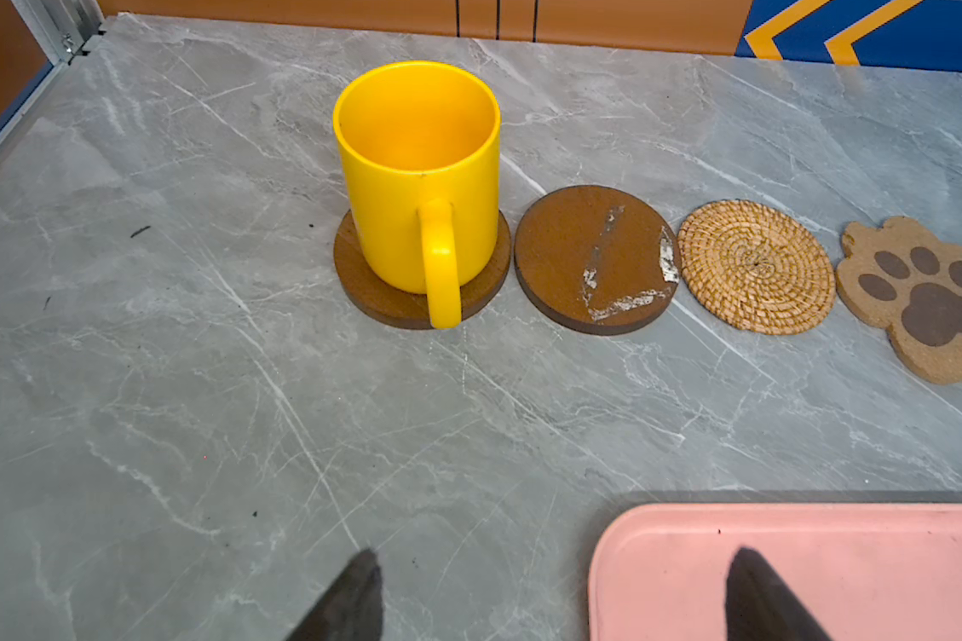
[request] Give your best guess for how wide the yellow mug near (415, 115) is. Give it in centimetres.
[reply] It measures about 7 centimetres.
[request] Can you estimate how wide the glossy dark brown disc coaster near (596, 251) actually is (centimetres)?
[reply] Around 10 centimetres, I'd say.
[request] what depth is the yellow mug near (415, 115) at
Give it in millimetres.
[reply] The depth is 320 millimetres.
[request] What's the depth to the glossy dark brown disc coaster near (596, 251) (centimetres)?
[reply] I'd say 37 centimetres.
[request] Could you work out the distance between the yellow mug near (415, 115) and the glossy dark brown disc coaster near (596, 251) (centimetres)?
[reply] 14 centimetres or so.
